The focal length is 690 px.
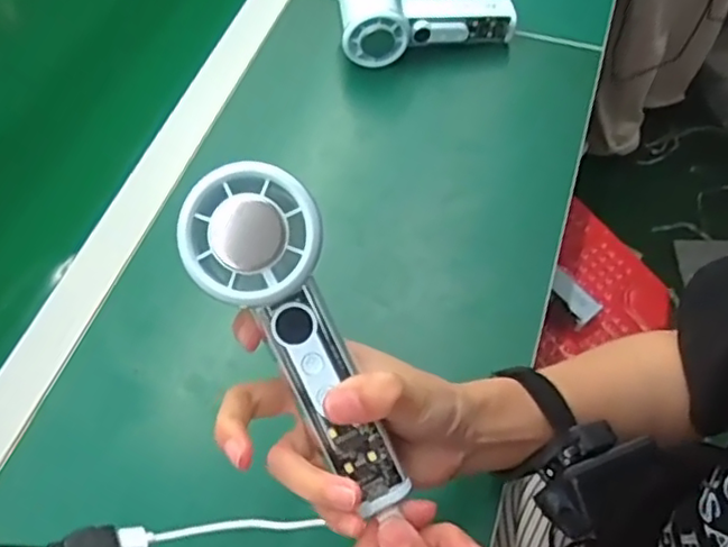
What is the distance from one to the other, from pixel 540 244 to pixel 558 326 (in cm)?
27.8

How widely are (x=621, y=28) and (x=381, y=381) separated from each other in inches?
43.24

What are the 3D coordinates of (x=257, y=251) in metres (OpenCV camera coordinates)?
(-0.043, -0.009, 0.274)

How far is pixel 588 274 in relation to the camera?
33.57 inches

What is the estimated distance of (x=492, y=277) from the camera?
0.521m

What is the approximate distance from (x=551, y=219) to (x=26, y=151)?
2.171 ft

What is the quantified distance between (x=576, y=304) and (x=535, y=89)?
10.90 inches

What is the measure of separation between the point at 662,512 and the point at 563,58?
1.280 ft

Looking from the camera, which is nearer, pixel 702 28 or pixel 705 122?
pixel 702 28

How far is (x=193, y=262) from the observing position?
0.904ft

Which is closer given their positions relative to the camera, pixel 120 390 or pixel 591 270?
pixel 120 390

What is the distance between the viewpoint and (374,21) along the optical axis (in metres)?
0.577

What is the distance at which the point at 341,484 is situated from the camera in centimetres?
26.9

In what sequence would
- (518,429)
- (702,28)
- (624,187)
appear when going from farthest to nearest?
1. (624,187)
2. (702,28)
3. (518,429)

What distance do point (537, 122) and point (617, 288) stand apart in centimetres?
33.0

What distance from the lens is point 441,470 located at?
343 mm

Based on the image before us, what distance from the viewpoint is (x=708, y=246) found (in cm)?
141.5

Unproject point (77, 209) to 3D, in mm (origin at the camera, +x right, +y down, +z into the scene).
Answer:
(-389, -87, 922)

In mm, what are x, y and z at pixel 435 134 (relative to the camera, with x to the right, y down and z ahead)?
(58, -112, 558)

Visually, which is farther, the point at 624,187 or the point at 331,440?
the point at 624,187

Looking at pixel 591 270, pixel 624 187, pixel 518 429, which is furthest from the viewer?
pixel 624 187

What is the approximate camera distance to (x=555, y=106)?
611 mm

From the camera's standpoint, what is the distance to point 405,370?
332mm
